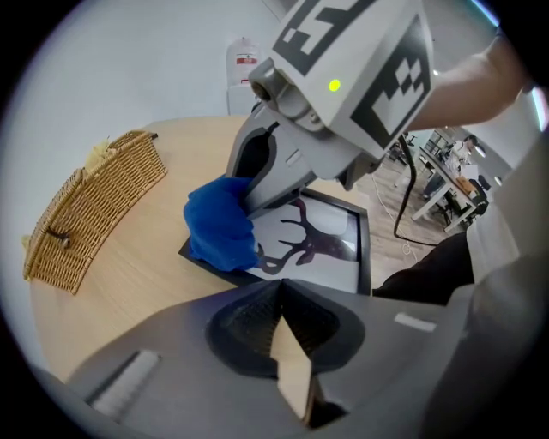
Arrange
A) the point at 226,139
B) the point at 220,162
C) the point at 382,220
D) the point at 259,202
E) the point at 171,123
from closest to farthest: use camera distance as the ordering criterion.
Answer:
the point at 259,202, the point at 220,162, the point at 226,139, the point at 171,123, the point at 382,220

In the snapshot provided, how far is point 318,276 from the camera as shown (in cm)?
12.1

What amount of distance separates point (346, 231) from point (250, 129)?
0.159 meters

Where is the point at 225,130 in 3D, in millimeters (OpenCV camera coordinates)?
(-147, -265, 327)

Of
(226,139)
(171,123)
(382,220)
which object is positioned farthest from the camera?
(382,220)

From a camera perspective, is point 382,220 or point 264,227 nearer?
point 264,227

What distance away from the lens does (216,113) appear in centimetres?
94.2

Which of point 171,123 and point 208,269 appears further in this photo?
point 171,123

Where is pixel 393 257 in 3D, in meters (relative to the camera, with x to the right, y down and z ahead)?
(1.102, 0.351, 0.943)

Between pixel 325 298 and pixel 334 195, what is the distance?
0.565 feet

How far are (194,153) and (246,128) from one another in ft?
0.699

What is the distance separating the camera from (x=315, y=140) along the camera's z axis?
70mm

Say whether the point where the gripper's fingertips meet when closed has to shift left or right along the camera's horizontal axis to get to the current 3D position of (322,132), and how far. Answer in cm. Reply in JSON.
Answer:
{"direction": "right", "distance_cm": 2.0}

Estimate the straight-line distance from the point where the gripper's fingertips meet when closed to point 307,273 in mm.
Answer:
28

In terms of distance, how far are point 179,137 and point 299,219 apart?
43.2cm

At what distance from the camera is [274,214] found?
161mm

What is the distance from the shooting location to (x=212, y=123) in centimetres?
37.3

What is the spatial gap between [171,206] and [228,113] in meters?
1.454

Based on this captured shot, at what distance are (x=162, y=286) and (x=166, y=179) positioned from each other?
190mm

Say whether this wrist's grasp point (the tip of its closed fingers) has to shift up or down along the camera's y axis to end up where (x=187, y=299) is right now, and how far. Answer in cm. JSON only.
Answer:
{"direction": "down", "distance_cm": 2.6}

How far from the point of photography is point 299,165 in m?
0.081

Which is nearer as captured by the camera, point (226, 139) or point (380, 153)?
point (380, 153)

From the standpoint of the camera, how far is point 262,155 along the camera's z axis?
0.129 metres

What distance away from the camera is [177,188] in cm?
18.5

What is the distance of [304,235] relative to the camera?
0.148m

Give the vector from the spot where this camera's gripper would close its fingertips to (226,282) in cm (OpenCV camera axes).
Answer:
(-5.7, 0.9, 0.8)

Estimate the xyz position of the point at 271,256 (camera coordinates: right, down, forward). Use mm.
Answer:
(-4, 38, 130)
